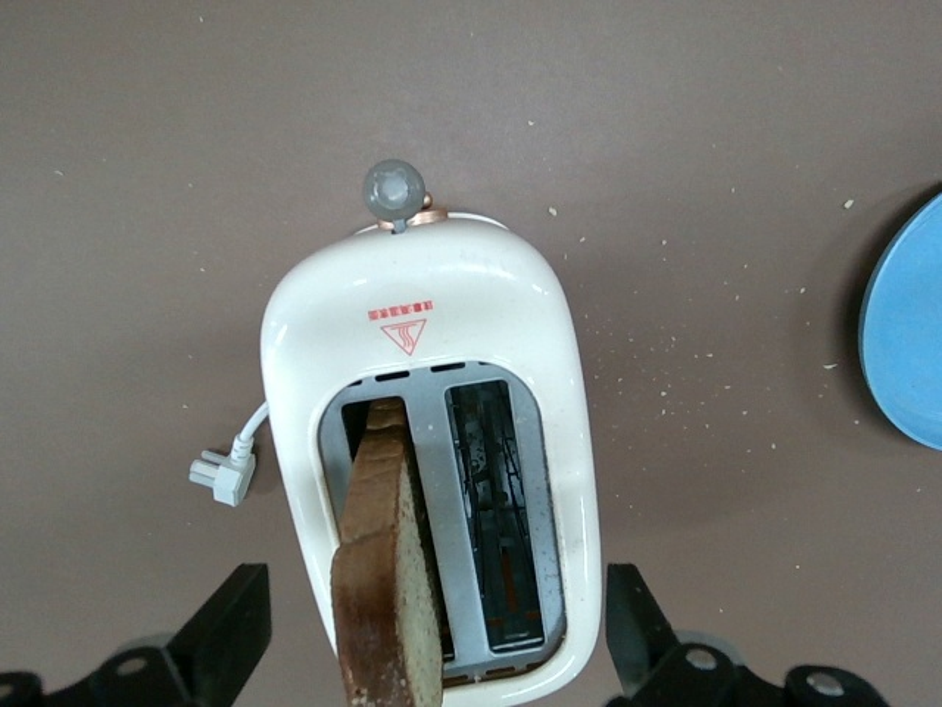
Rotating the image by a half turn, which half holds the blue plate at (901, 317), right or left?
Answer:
left
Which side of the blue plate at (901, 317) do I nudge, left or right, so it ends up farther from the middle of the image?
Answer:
left
